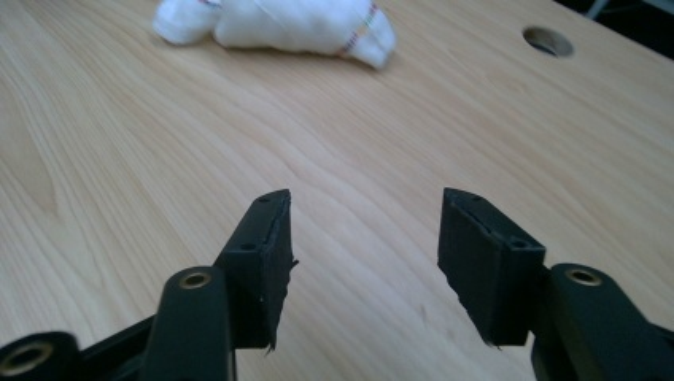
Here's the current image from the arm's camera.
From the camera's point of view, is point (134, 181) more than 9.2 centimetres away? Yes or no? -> yes
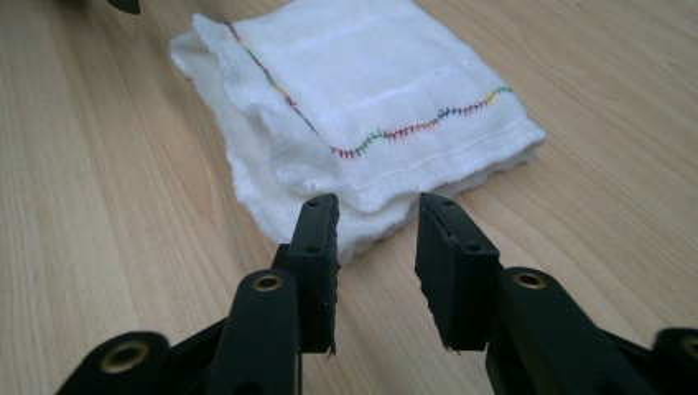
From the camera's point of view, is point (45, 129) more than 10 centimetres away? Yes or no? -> yes
